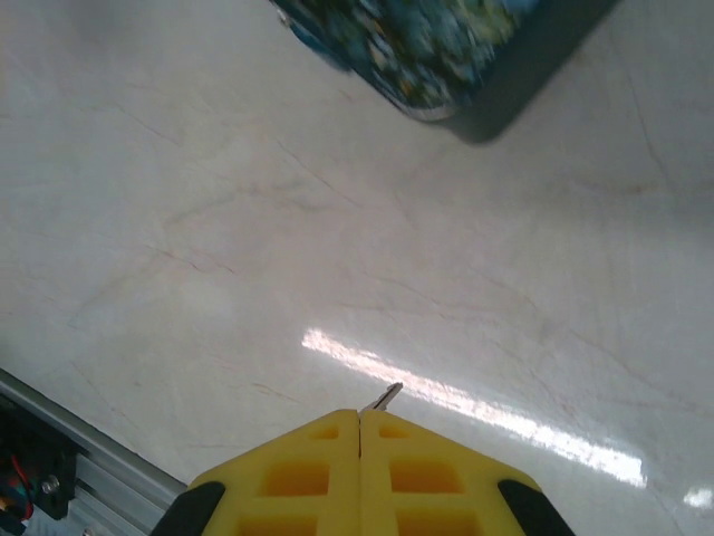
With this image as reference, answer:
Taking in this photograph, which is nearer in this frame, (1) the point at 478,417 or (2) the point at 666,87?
(2) the point at 666,87

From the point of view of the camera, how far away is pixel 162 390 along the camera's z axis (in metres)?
0.291

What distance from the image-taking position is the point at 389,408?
0.715 feet

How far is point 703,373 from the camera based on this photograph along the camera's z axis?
6.29 inches

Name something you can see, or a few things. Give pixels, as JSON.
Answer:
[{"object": "very small dark metal key", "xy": [386, 395]}]

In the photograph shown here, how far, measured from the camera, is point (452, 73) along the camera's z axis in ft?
0.374

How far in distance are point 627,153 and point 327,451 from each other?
0.157 metres

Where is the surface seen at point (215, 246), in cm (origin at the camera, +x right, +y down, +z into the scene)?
(-7.9, -1.4, 25.5)

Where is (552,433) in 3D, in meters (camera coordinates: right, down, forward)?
(0.086, 0.070, 0.186)

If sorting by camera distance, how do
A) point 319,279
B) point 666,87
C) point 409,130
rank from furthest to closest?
point 319,279 > point 409,130 > point 666,87

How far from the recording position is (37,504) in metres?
0.361

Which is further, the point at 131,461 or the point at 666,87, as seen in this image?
the point at 131,461

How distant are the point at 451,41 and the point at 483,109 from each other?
75 millimetres

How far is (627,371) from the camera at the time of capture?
17.0 cm

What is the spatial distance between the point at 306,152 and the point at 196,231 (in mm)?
87

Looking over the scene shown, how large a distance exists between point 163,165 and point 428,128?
0.165 metres

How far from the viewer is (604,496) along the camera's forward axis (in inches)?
7.07

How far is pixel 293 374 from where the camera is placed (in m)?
0.241
